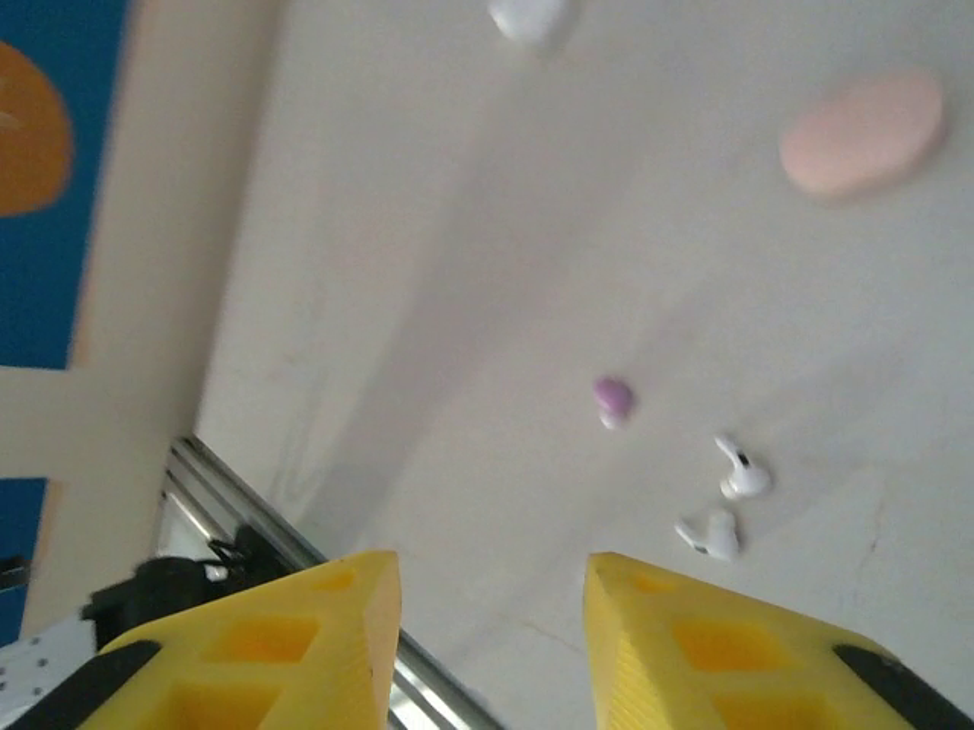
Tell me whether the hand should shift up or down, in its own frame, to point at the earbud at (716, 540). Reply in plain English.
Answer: You'd move down.
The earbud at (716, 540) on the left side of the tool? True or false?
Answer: false
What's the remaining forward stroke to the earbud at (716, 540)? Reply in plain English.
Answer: Close to 5.8 in.
